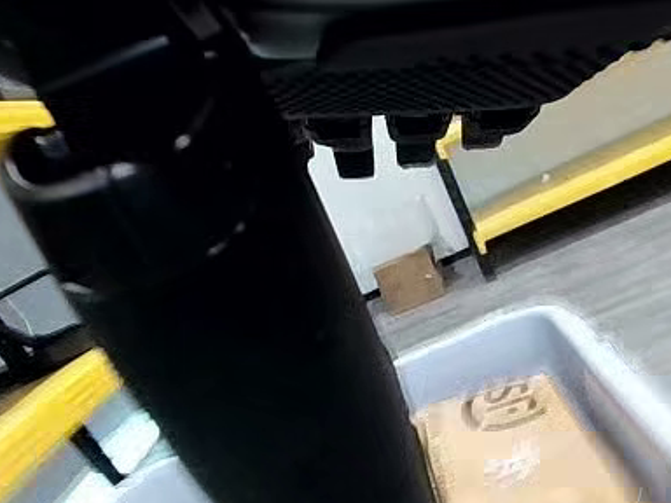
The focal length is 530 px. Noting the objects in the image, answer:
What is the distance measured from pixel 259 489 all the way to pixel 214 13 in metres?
0.055

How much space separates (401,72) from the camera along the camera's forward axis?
2.57 inches

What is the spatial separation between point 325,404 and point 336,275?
1.6 cm

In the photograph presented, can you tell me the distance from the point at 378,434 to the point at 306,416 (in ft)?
0.040

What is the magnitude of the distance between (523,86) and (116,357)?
60 mm

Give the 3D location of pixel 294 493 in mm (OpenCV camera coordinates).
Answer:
(-6, 32, 67)

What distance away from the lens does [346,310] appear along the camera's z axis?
0.067m

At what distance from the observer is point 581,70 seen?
0.063m

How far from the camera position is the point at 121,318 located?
2.29 inches

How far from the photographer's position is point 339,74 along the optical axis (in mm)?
65

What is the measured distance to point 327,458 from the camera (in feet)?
0.219

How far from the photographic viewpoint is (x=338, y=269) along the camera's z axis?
0.219 ft

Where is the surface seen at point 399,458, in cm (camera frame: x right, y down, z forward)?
(0.9, 3.0, 7.4)

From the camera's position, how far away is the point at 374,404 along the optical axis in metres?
0.070

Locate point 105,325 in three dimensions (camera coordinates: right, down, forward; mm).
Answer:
(-25, 8, 59)

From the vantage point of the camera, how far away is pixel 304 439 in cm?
6.5
